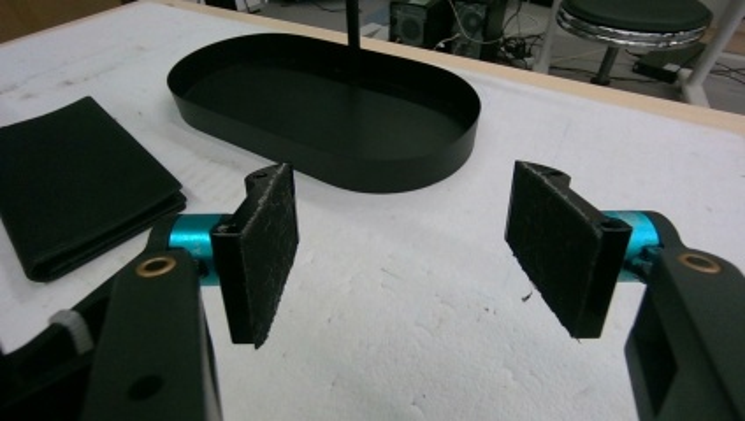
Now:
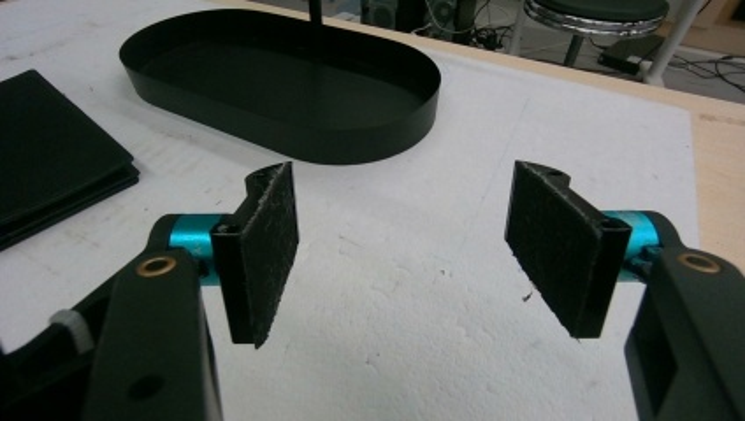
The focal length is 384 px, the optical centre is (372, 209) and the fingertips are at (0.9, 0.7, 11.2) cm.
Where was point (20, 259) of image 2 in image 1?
[80, 285]
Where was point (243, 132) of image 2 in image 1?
[283, 158]
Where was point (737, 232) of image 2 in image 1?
out of view
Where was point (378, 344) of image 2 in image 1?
[424, 385]
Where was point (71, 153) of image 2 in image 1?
[124, 180]
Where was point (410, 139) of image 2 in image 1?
[449, 167]
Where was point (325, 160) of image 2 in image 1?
[366, 188]
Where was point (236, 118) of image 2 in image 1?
[277, 145]
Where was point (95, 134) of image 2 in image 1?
[146, 161]
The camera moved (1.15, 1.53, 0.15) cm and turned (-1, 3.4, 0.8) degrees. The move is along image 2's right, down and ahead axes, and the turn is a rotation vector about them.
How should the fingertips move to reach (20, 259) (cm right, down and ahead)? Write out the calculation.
In image 1: (80, 285)
Lens distortion: small
With the camera's turn undone = (80, 285) rotated by (1, -3.4, -0.8) degrees = (45, 286)
Disparity in y = 286 - 259 = 27 px
Pixels from centre = 286 - 209 = 77 px
Depth = (focal length * move down - pixels from centre * move ahead) / disparity = (384 * 1.53 - 77 * 0.15) / 27 = (587.52 - 11.55) / 27 = 575.97 / 27 = 21.3 cm
Right of the camera: about -19.7 cm
Down from the camera: about 2.8 cm
Offset = (right, down, depth) - fingertips = (-19.7, 2.8, 21.3) - (0.9, 0.7, 11.2) = (-20.6, 2.1, 10.1) cm
If I closed now, would that point be between the fingertips? no
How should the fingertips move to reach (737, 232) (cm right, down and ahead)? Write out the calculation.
In image 1: out of view, so can't triangulate
Estimated depth: about 22.8 cm
Right of the camera: about 21.9 cm
Down from the camera: about 1.4 cm
Offset = (right, down, depth) - fingertips = (21.9, 1.4, 22.8) - (0.9, 0.7, 11.2) = (21.0, 0.7, 11.6) cm
If I closed now, would that point be between the fingertips? no
